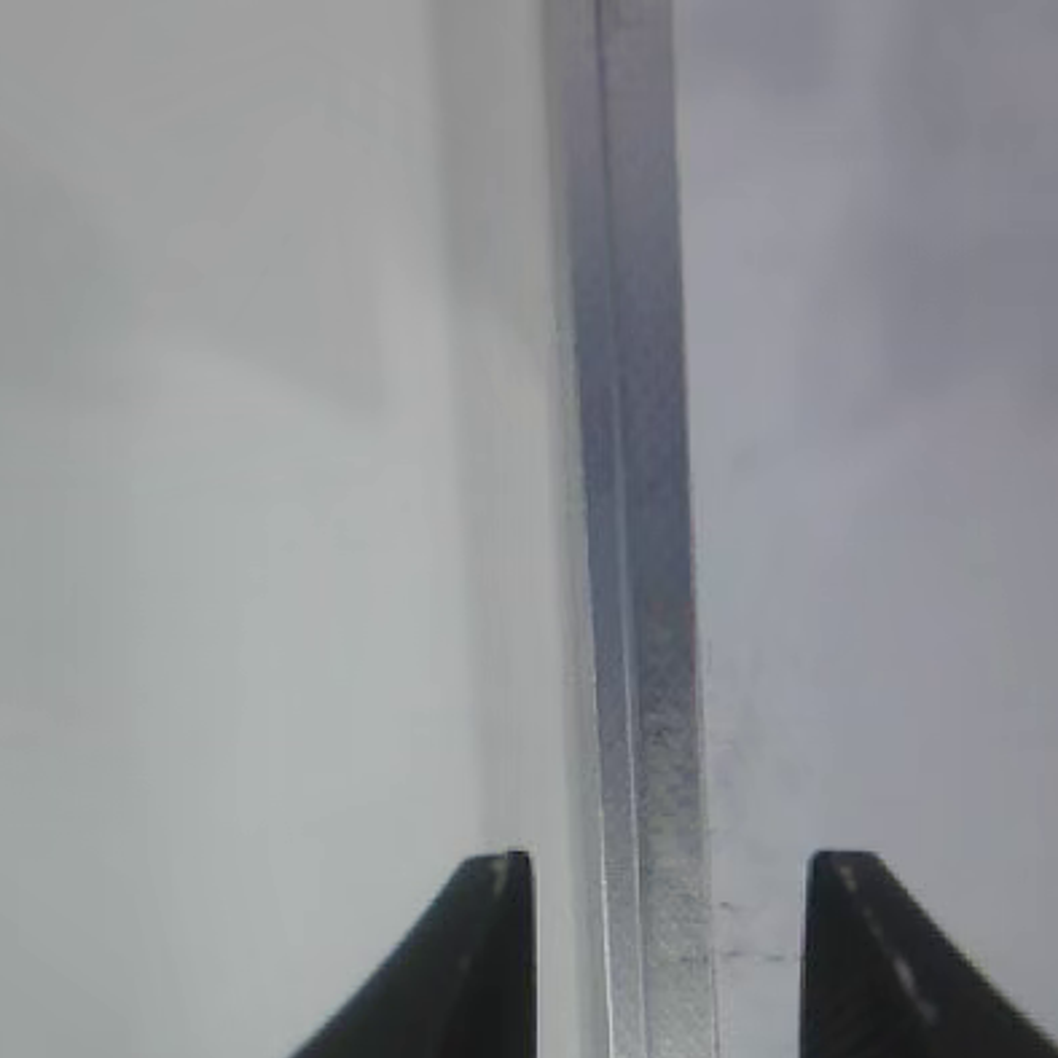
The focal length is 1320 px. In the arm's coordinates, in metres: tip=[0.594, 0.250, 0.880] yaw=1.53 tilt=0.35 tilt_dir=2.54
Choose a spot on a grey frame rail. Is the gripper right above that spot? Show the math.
Grey frame rail: at (643, 672)
Spot straight below the gripper: (565, 798)
Gap right in the image: about 0.012 m
Gap up in the image: about 0.019 m
Image right, in the arm's axes = (cos(yaw), sin(yaw)) = (cos(1.53), sin(1.53)) = (0.041, 0.999)
Image up, in the arm's axes = (-sin(yaw), cos(yaw)) = (-0.999, 0.041)
Move = gap right * image right + gap up * image up = 0.012 * (0.041, 0.999) + 0.019 * (-0.999, 0.041) = (-0.018, 0.013) m
Target = tip + move = (0.594, 0.250) + (-0.018, 0.013) = (0.576, 0.263) m
Distance to move = sqrt((-0.018)^2 + 0.013^2) = 0.022 m
Lined up (within 0.02 m)? 0.022 >= 0.02, so no
